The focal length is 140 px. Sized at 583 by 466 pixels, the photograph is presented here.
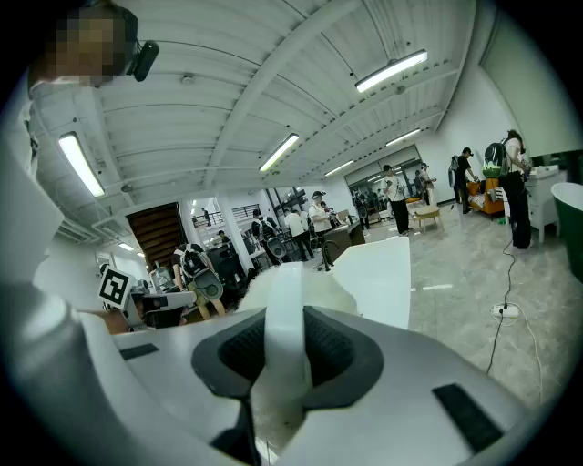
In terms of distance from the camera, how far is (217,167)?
7.463 ft

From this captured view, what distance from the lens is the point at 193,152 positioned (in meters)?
1.858

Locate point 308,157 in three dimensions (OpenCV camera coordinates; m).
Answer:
(0.497, -2.507, 3.811)

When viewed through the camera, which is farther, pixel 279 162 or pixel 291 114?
pixel 279 162

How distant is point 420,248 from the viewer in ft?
6.144

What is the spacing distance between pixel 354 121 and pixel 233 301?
196.77 inches

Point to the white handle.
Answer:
(284,337)

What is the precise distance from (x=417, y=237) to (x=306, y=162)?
3.710 metres

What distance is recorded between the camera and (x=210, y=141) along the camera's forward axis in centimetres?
182.7

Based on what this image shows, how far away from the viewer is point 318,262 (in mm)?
3474

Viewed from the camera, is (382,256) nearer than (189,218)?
Yes

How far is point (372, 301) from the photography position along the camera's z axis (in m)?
1.176

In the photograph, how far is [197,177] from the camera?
253.7cm

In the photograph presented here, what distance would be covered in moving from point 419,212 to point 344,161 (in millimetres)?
3254

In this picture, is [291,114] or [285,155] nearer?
[291,114]

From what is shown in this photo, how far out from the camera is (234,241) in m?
3.250

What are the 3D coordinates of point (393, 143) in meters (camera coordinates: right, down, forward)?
(3.258, -3.129, 3.311)

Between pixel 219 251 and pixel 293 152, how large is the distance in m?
2.951
